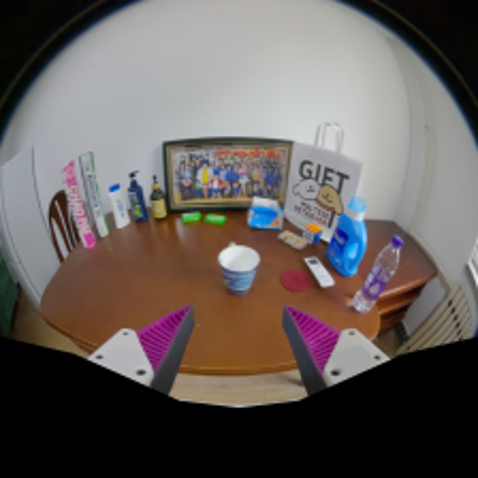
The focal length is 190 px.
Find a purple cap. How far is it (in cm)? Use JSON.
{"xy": [397, 242], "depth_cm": 29.6}
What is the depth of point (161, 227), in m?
0.75
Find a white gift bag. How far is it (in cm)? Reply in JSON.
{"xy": [323, 182], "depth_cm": 61.3}
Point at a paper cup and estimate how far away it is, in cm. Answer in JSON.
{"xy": [242, 257], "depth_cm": 48.3}
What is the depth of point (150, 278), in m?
0.51
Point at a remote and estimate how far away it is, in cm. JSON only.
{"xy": [323, 276], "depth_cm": 51.1}
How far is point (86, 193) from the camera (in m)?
0.57
